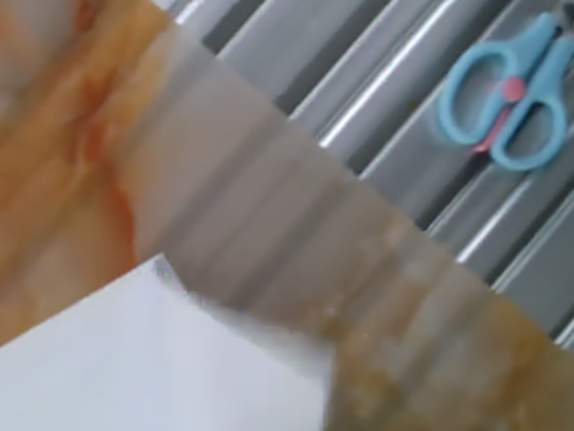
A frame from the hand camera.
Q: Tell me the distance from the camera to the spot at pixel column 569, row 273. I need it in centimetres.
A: 39.2 centimeters.
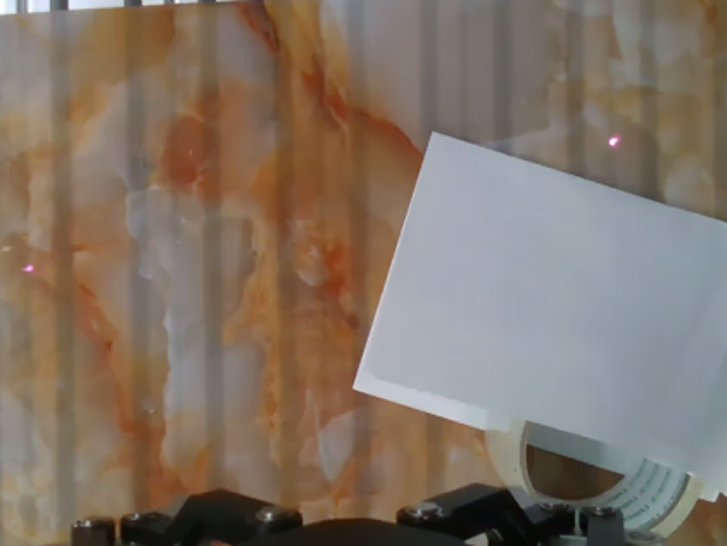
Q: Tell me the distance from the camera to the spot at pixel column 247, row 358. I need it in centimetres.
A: 42.4 centimeters.
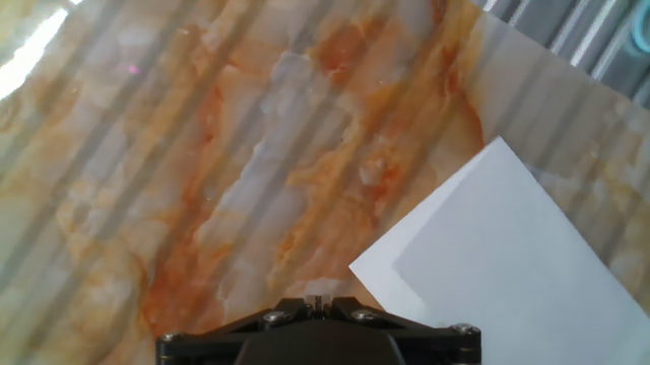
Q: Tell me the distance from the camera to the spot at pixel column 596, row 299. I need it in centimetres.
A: 34.4 centimeters.
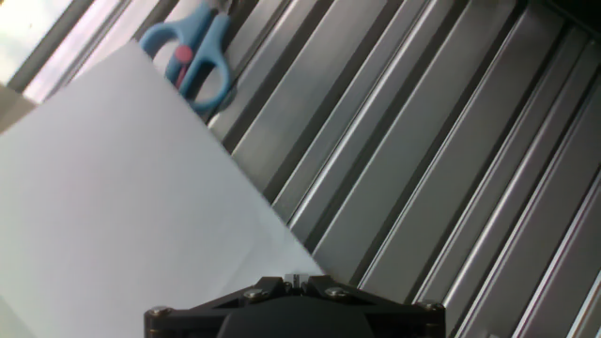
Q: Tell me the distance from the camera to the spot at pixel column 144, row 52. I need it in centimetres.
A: 26.4 centimeters.
